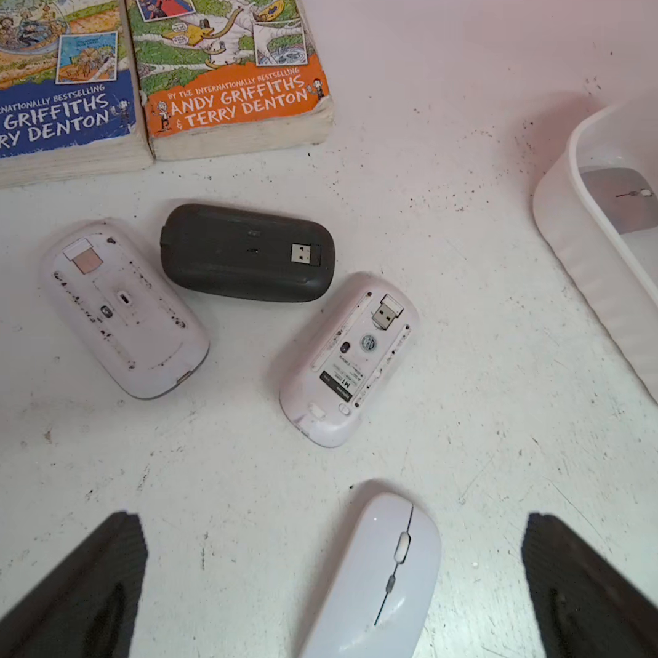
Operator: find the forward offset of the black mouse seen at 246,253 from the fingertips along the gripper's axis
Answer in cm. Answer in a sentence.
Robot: Measured along the approach axis, the fingertips are short of the black mouse seen at 246,253 by 19.0 centimeters.
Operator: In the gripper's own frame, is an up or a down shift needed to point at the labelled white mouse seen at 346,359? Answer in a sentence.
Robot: In the gripper's frame, the vertical direction toward the labelled white mouse seen at 346,359 is down.
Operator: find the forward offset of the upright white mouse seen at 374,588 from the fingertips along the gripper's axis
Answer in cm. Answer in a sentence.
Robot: Measured along the approach axis, the fingertips are short of the upright white mouse seen at 374,588 by 7.4 centimeters.
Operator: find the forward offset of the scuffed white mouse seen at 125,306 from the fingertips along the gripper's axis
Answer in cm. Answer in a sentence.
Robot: Measured along the approach axis, the fingertips are short of the scuffed white mouse seen at 125,306 by 15.3 centimeters.
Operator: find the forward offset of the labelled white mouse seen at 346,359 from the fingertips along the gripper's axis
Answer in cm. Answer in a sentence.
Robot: Measured along the approach axis, the fingertips are short of the labelled white mouse seen at 346,359 by 15.6 centimeters.
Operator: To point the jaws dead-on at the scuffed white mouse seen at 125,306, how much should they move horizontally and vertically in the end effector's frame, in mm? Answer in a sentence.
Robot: The sideways and vertical offset from the gripper's axis to the scuffed white mouse seen at 125,306 is 130 millimeters left and 22 millimeters down.
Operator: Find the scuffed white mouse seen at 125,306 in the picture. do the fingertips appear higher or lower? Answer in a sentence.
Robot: The fingertips are lower in the picture.
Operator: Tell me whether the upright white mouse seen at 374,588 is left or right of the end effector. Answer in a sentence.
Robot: In the photo, the upright white mouse seen at 374,588 is found to the right of the gripper.
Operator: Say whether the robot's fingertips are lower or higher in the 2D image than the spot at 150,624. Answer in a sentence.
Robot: In the 2D image, the robot's fingertips appear higher than the spot at 150,624.
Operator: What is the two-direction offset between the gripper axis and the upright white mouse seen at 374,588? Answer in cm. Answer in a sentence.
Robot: Aligning the claw with the upright white mouse seen at 374,588 in the gripper's own frame takes 1.5 centimeters right and 14.5 centimeters down.
